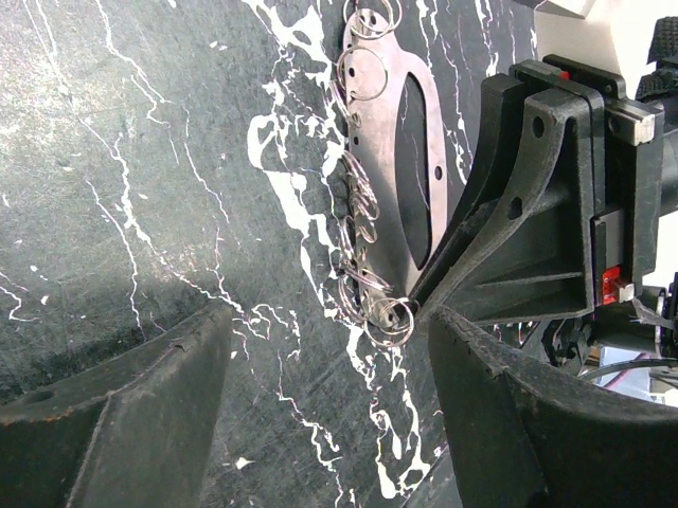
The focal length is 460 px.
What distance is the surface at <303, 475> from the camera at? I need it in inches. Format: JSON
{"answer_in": 7.8}
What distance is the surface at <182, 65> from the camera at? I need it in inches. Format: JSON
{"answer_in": 6.0}
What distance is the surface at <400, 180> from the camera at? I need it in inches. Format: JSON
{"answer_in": 9.4}
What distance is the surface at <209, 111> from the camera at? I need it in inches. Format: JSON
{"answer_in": 6.3}
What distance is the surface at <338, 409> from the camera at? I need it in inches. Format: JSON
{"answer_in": 8.3}
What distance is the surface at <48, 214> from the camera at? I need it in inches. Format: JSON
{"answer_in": 5.0}
